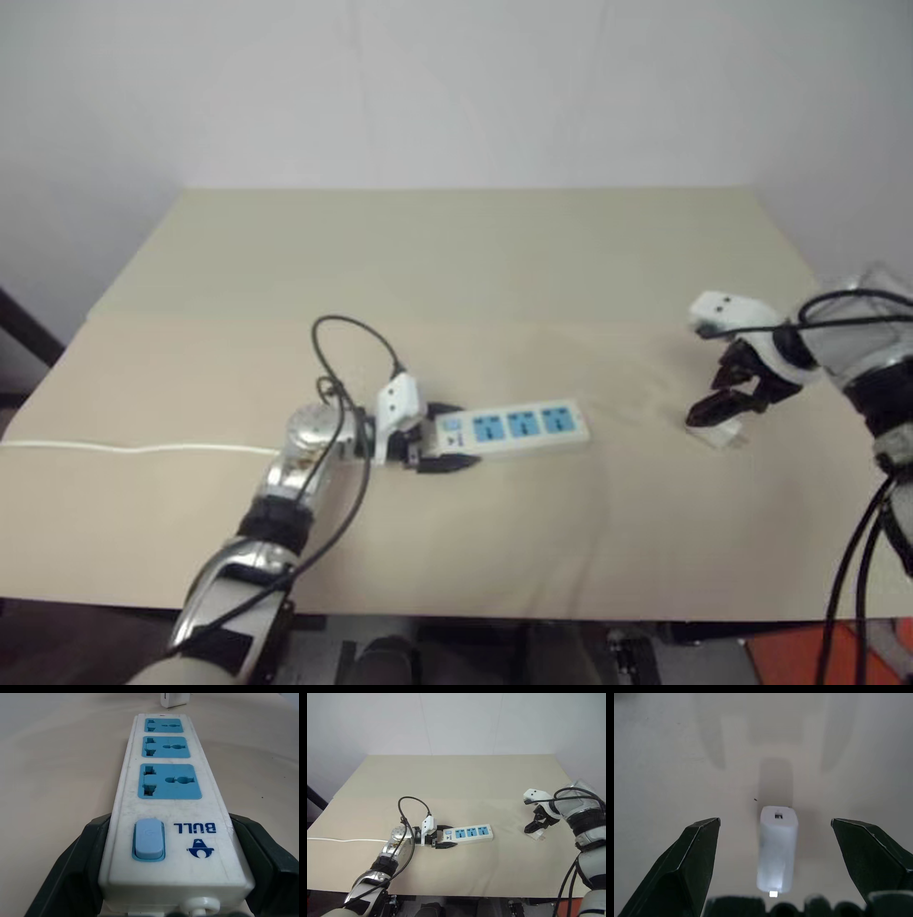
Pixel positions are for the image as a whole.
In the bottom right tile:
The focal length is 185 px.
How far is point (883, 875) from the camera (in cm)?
6.6
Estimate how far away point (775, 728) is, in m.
0.123
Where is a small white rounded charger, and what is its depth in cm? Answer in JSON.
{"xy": [777, 849], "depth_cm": 11.2}
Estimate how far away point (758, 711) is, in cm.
12.0
